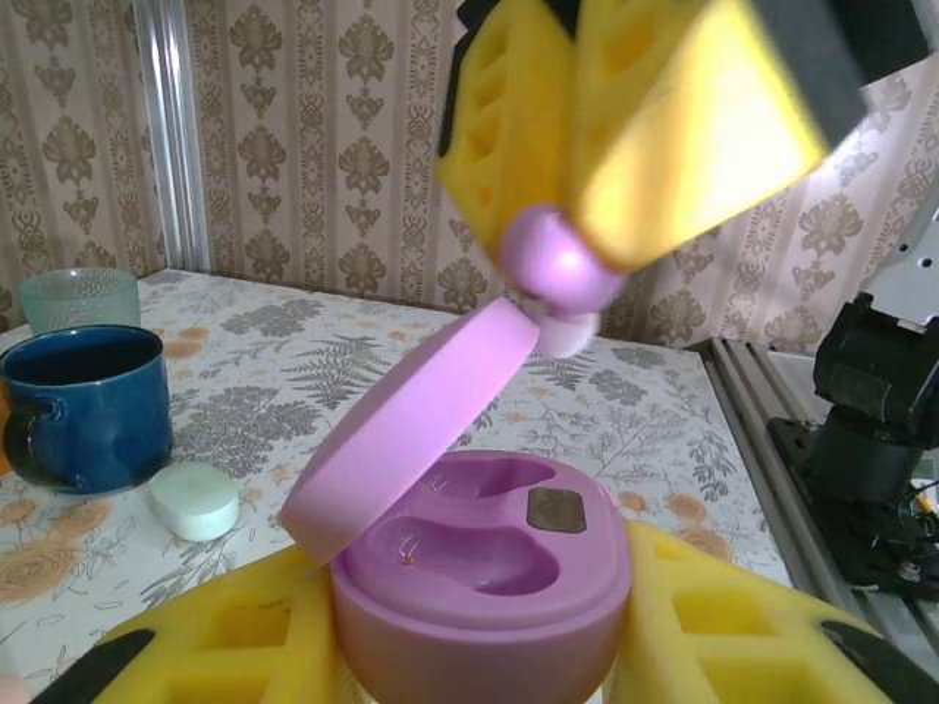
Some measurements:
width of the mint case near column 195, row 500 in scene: 5 centimetres
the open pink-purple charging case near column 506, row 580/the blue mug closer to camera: the open pink-purple charging case
